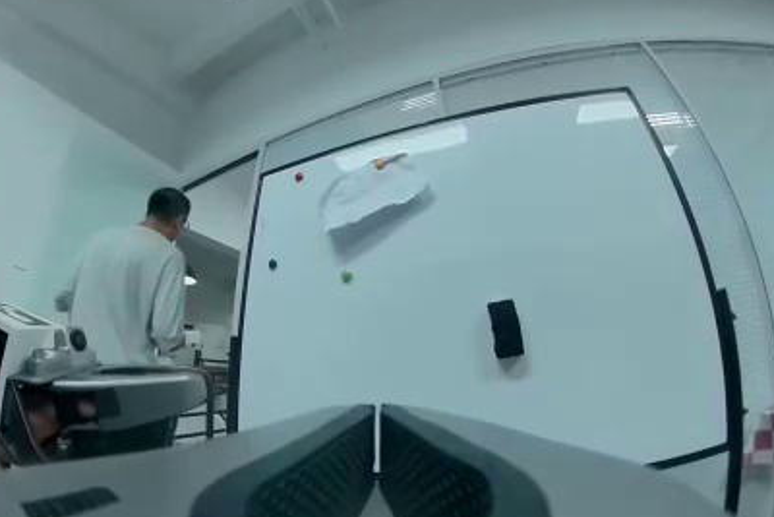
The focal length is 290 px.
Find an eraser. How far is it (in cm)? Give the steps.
Pixel: (507, 332)
Edges: (502, 301), (510, 359)
Size in pixels = √((510 - 502)² + (359 - 301)²) = 59 px
True size ≈ 10.6 cm
Depth = focal length · true size / size in pixels = 290 · 10.6 / 59 = 52.1 cm
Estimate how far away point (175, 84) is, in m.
2.101
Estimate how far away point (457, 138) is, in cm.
70.8
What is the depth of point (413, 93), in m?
1.422
